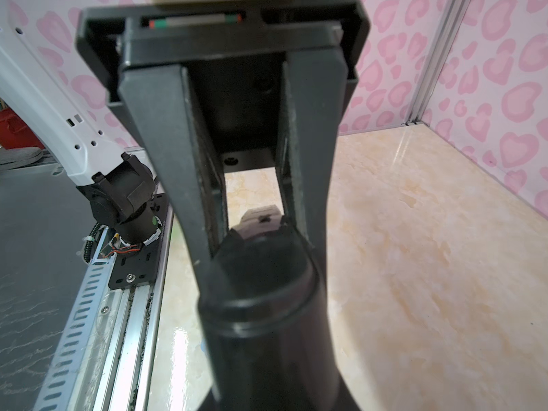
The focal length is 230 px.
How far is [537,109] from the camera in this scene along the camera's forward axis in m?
0.448

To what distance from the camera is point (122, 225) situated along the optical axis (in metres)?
0.371

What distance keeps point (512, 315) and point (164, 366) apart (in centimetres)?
48.1

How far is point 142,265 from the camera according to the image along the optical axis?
385 mm

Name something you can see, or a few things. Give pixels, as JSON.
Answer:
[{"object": "stapler", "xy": [262, 284]}]

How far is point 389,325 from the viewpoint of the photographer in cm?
31.8

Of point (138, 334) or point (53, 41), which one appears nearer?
point (138, 334)

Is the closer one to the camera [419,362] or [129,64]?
[129,64]

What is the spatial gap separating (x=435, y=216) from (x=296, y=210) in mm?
484

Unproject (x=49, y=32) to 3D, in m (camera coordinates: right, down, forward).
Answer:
(-0.458, -0.331, 0.476)

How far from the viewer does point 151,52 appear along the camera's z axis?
69mm

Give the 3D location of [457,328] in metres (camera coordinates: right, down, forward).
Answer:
(0.251, 0.157, 0.311)

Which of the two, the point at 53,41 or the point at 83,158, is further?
the point at 53,41

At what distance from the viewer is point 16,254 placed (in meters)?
0.421

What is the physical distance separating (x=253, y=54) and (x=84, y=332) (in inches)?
16.68

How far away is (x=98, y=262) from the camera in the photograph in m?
0.401

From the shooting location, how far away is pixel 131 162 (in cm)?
34.2

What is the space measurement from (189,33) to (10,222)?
0.653 meters
